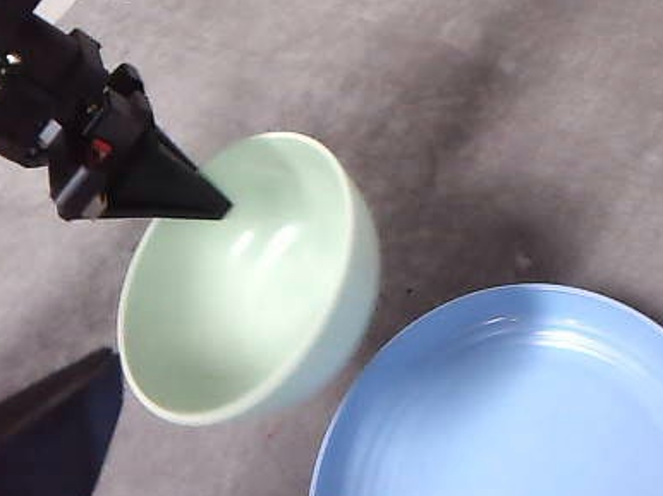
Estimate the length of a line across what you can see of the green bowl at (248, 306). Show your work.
Actual span ≈ 12.6 cm
Edge pixels: (140, 399), (354, 186)
Span in the image = √((354 − 140)² + (399 − 186)²) = 302 px
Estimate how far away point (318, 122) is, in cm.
55.6
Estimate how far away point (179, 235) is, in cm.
39.0
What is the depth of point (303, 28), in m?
0.626
